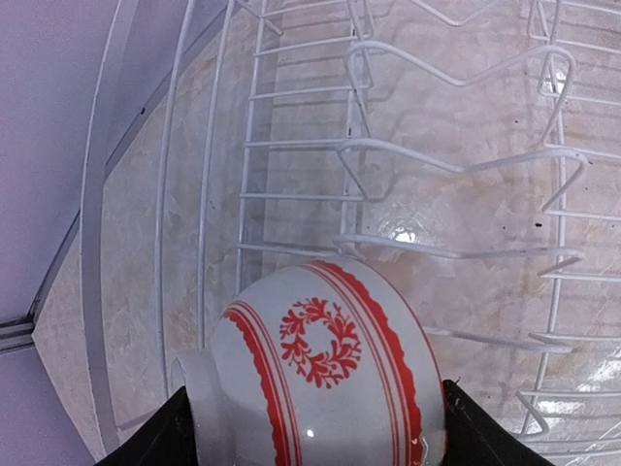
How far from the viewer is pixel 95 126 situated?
0.116 m

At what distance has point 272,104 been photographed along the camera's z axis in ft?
0.701

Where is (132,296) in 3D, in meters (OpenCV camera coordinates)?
(-0.155, 0.054, 0.266)

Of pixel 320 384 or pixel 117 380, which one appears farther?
pixel 117 380

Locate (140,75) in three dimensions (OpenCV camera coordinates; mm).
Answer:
(-149, -137, 250)

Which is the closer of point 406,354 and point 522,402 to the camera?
point 406,354

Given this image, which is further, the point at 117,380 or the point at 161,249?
the point at 117,380

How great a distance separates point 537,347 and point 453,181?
4.15 inches

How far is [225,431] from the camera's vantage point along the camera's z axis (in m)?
0.073

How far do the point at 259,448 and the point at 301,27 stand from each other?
0.234m

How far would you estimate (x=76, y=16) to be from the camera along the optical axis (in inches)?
6.47

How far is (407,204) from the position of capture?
7.23 inches

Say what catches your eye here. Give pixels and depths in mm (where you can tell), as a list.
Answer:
- small red-white bowl (320, 374): 75 mm
- rack wires (388, 146)

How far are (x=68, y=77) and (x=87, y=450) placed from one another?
48.5 centimetres

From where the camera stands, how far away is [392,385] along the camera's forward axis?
7.4 centimetres

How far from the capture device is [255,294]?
9.1 centimetres

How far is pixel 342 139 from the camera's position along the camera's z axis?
19.7 centimetres

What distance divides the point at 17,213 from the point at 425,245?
365mm
